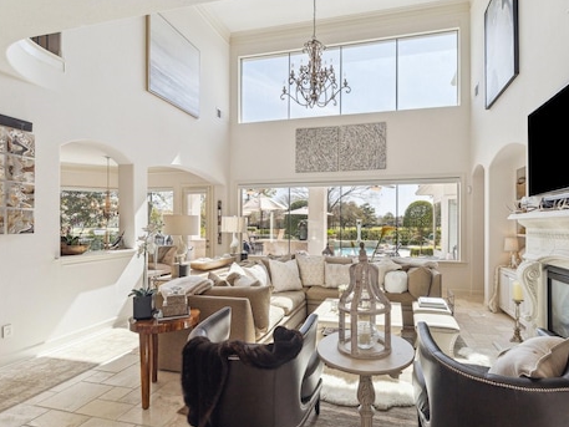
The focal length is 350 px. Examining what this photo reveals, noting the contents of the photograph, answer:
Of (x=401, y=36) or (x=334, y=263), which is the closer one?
(x=334, y=263)

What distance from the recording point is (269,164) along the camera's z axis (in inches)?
298

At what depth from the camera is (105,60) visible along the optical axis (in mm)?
4590

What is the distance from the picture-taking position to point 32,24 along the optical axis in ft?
8.51

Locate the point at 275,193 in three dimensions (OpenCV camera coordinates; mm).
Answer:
(-167, -439, 7784)

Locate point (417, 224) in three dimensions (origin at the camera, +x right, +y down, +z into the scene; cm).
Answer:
(269, 23, 679)

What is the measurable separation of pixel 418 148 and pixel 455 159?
2.30 feet

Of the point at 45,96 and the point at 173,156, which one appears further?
the point at 173,156

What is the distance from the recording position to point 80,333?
13.4ft

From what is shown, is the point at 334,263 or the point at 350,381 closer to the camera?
the point at 350,381

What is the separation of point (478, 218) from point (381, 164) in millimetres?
2076

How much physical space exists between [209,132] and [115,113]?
248cm

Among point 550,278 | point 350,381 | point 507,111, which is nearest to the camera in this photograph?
point 350,381

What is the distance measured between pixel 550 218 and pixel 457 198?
367 cm

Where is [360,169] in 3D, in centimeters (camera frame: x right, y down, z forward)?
(156, -88, 698)

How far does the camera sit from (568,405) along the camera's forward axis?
4.44ft

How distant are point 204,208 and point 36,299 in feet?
15.8

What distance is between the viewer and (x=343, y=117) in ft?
23.5

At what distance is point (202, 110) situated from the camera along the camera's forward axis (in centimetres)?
680

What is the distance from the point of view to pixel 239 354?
5.91 ft

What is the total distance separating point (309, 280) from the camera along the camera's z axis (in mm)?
4827

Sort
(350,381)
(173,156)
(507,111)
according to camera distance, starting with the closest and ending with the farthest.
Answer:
(350,381) < (507,111) < (173,156)

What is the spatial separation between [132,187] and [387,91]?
5119mm
